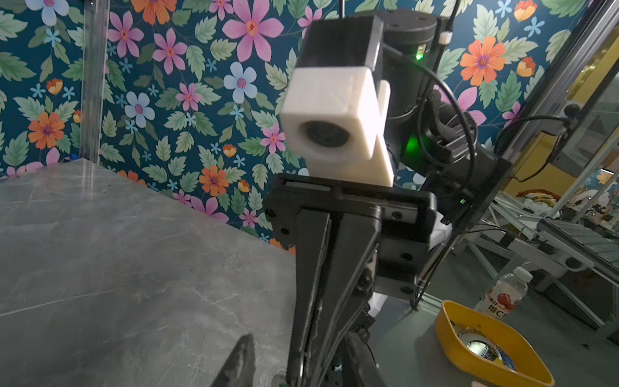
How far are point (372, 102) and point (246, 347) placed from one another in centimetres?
8.9

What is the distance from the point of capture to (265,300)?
568 mm

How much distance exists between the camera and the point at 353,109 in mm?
91

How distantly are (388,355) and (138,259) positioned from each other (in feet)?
1.809

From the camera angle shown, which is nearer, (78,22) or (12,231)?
(12,231)

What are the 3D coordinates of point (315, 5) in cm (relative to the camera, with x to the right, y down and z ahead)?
(1.2, -38.2, 58.6)

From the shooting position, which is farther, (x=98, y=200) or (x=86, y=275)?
(x=98, y=200)

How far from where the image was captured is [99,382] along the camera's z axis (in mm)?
343

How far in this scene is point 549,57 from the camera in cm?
57.1

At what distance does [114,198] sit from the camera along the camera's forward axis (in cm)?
63.6

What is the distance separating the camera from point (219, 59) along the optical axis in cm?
65.1

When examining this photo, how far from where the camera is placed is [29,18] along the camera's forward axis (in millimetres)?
518

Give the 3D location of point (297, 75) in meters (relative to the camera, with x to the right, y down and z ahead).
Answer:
(-0.005, -0.040, 0.098)

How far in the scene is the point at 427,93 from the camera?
0.722 feet

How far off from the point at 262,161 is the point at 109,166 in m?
0.477

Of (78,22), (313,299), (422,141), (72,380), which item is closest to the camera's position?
(313,299)

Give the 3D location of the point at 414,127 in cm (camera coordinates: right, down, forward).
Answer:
(9.3, -5.5, 24.2)

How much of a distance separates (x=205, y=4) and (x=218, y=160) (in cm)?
35.0

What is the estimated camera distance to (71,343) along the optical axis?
363mm

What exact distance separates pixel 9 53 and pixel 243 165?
50.5 centimetres

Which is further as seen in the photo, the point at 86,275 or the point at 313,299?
the point at 86,275

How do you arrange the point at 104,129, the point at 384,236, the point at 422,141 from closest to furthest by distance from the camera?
the point at 384,236 → the point at 422,141 → the point at 104,129

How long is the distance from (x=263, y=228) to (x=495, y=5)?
0.728 meters
